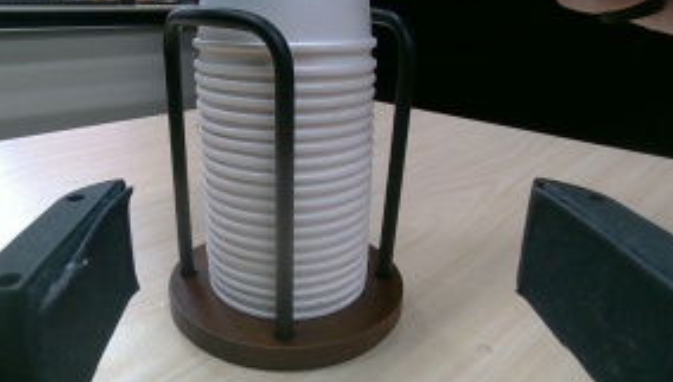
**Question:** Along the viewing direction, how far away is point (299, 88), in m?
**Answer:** 0.174

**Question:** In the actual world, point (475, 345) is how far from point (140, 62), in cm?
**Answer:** 172.0

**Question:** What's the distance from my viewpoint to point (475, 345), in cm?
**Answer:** 22.4

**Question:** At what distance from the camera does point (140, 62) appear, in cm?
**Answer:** 169.6

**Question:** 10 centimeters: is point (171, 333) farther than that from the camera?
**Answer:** yep

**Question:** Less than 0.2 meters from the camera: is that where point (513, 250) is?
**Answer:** nope

